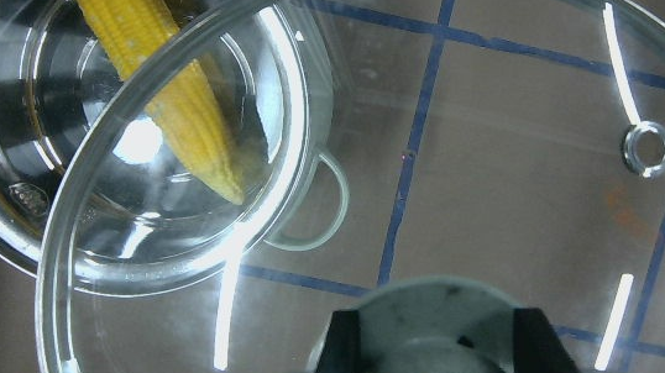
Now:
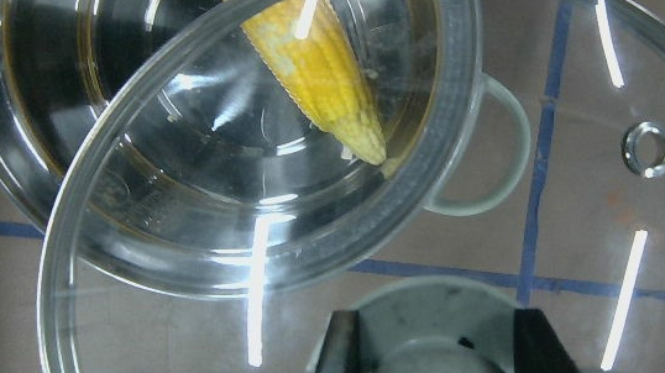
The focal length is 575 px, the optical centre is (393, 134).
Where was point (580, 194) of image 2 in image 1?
[430, 230]
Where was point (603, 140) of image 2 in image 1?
[452, 189]
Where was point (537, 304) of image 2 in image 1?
hidden
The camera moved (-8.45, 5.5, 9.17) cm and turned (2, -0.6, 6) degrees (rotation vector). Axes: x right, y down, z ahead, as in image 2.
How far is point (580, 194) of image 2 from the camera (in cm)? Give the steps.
In image 1: (430, 230)
Lens distortion: small
Corrected for the turn = (430, 230) rotated by (-2, 0.6, -6) degrees = (447, 246)
Parallax in x = 447 − 580 = -133 px
Pixels from centre = 447 − 393 = 54 px
Depth = (focal length × move right − pixels from centre × move ahead) / parallax = (575 × (-8.45) − 54 × 9.17) / (-133) = (-4858.75 − 495.18) / (-133) = -5353.93 / (-133) = 40.3 cm
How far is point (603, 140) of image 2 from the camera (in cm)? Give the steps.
In image 1: (452, 189)
Lens distortion: small
Corrected for the turn = (452, 189) rotated by (-2, 0.6, -6) degrees = (465, 203)
Parallax in x = 465 − 603 = -138 px
Pixels from centre = 465 − 393 = 72 px
Depth = (focal length × move right − pixels from centre × move ahead) / parallax = (575 × (-8.45) − 72 × 9.17) / (-138) = (-4858.75 − 660.24) / (-138) = -5518.99 / (-138) = 40.0 cm
